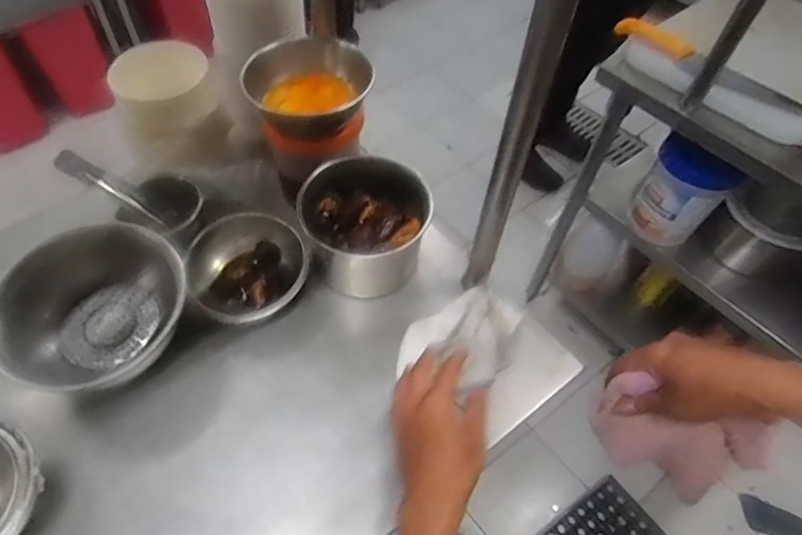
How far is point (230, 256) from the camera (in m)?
0.659
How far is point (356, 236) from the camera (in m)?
0.646
